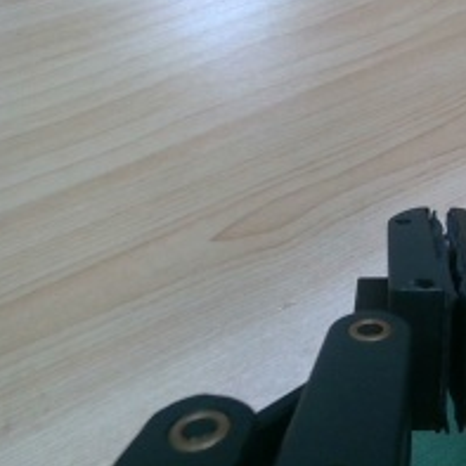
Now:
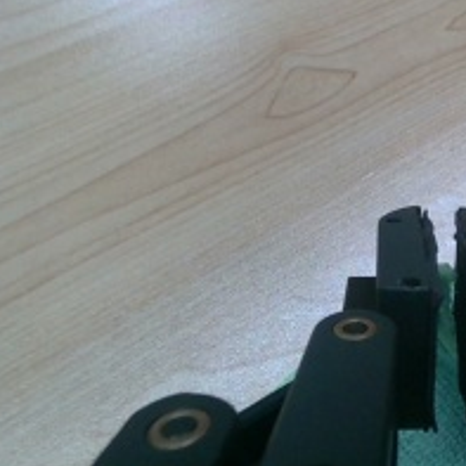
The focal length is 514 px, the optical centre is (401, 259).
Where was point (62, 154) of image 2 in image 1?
[361, 137]
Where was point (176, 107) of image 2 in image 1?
[425, 113]
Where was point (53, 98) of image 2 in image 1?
[351, 102]
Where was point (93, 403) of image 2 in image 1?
hidden
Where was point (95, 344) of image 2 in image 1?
hidden
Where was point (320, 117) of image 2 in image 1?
out of view
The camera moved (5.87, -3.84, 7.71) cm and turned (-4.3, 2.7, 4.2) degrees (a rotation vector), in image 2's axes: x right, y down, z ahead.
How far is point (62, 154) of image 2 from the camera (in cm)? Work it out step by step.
Same point in image 1: (361, 137)
Lens distortion: small
Corrected for the turn = (361, 137) rotated by (4.3, -2.7, -4.2) degrees = (325, 99)
Disparity in x = 325 - 62 = 263 px
Pixels from centre = 325 - 401 = -76 px
Depth = (focal length * move right - pixels from centre * move ahead) / disparity = (514 * 5.87 - (-76) * 7.71) / 263 = (3017.18 - (-585.96)) / 263 = 3603.14 / 263 = 13.7 cm
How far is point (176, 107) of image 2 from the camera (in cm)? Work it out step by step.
Same point in image 1: (425, 113)
Lens distortion: small
Corrected for the turn = (425, 113) rotated by (4.3, -2.7, -4.2) degrees = (389, 70)
Disparity in x = 389 - 176 = 213 px
Pixels from centre = 389 - 401 = -12 px
Depth = (focal length * move right - pixels from centre * move ahead) / disparity = (514 * 5.87 - (-12) * 7.71) / 213 = (3017.18 - (-92.52)) / 213 = 3109.7 / 213 = 14.6 cm
